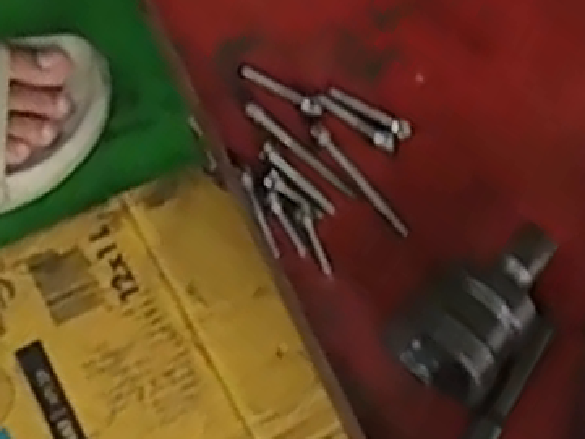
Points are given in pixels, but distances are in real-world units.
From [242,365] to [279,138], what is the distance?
0.152m

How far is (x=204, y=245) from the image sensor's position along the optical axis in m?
0.676

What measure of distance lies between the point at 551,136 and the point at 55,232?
0.299 metres

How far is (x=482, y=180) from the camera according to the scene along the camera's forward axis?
1.824 feet

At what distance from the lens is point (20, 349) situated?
64.6 centimetres

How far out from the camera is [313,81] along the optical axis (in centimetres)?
58.0

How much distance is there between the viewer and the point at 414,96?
57.9 centimetres

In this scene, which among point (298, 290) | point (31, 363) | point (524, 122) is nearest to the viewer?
point (298, 290)

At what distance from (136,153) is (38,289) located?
116 mm

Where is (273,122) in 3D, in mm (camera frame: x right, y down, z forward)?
(-10, -48, 562)

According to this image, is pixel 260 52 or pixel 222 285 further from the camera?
pixel 222 285

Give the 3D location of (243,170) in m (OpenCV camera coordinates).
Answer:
(-0.023, -0.023, 0.544)

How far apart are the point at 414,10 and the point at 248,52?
0.094 m

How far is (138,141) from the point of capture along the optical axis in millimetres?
730

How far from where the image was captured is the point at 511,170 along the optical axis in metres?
0.560

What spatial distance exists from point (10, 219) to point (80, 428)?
5.62 inches

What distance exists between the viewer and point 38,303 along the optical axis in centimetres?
65.8

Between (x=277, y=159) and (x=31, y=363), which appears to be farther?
(x=31, y=363)

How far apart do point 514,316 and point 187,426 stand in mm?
225

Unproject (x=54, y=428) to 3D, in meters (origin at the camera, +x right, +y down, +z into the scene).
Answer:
(-0.128, 0.112, 0.623)

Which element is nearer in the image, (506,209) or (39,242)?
(506,209)

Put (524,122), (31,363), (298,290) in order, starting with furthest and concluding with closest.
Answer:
(31,363) → (524,122) → (298,290)

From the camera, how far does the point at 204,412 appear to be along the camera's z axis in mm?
630
